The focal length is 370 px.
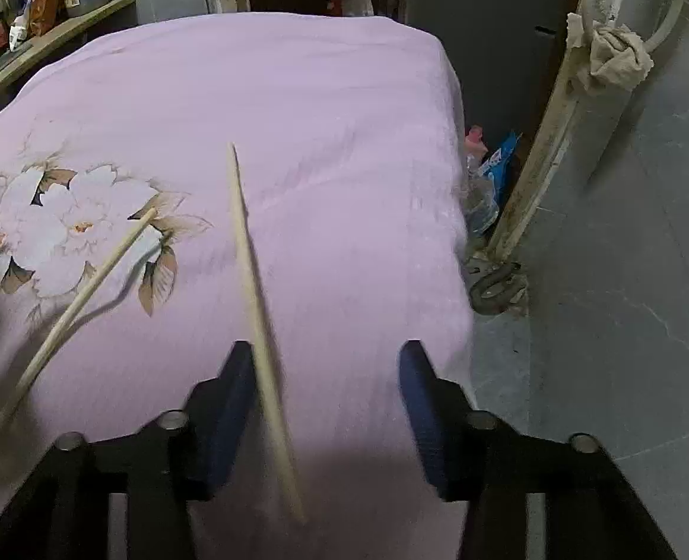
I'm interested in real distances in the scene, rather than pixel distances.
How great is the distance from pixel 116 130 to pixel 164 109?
1.49 inches

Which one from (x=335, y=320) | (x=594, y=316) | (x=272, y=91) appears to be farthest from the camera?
(x=594, y=316)

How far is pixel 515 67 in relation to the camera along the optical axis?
0.864 meters

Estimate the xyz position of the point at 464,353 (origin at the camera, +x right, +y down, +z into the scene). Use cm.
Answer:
(4.6, 2.9, 13.4)

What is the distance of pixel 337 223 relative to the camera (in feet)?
0.533

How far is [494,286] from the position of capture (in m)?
0.967

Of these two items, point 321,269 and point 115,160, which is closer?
point 321,269

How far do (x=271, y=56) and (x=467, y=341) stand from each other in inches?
10.15

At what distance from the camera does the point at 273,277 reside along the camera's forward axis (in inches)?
5.73

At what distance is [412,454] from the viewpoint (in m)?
0.110

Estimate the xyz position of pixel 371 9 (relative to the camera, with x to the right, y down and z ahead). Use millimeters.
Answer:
(132, -1123, 1222)

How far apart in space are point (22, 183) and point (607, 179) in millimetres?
900

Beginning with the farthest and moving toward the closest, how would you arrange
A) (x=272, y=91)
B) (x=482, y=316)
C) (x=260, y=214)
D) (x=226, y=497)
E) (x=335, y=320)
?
(x=482, y=316) > (x=272, y=91) > (x=260, y=214) > (x=335, y=320) > (x=226, y=497)

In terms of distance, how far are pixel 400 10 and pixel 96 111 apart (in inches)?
51.73

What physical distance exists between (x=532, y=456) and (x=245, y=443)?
8.6cm

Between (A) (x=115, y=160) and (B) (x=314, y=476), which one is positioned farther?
(A) (x=115, y=160)

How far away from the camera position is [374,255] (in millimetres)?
153

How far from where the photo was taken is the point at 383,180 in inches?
7.07

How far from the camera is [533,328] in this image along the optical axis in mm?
885

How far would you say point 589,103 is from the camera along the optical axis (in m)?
0.544

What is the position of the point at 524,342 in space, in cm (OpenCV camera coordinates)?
(48.6, 17.4, 89.3)

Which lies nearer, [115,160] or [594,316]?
[115,160]

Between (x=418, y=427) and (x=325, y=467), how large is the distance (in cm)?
3.5
